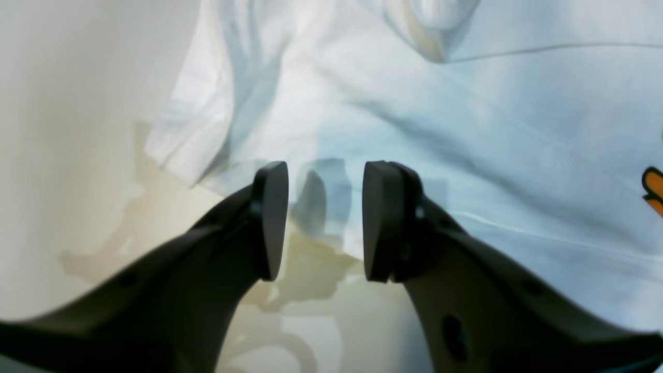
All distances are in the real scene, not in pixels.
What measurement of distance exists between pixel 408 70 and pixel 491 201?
0.086 m

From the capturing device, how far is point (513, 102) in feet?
0.506

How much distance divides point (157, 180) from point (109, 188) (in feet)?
0.096

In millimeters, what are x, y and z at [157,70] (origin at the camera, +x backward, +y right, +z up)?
(-150, -96, 64)

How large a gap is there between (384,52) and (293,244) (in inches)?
4.74

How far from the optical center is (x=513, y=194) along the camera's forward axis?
0.522ft

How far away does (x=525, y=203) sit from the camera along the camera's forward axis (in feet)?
0.525

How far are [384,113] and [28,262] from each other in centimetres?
23.1

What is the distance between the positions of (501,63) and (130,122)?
0.206 meters

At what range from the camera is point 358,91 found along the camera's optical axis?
149 millimetres

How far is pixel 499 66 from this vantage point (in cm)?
15.2

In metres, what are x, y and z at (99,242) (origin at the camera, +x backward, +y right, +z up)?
(-0.171, -0.146, -0.032)

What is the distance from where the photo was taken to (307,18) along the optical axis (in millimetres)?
146

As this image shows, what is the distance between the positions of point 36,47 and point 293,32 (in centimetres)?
13.2

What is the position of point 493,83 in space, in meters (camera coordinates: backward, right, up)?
(-0.153, 0.086, 0.058)

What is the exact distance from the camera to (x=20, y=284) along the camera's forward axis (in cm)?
17.1

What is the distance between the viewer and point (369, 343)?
186 mm

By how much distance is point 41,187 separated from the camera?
0.158 metres
